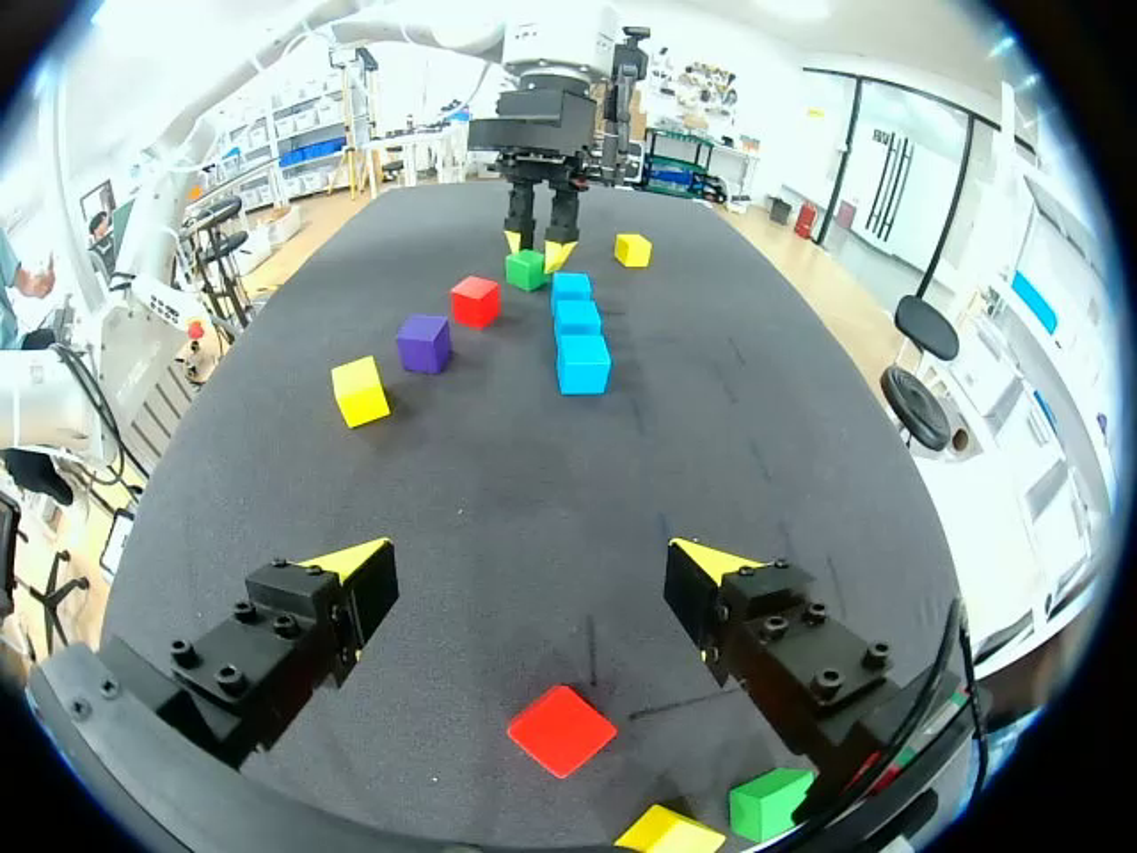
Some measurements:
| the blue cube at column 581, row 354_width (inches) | 1.3 |
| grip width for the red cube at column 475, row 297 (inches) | 1.6 |
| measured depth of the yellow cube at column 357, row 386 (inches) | 8.3 |
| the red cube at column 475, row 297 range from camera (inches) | 11.1 |
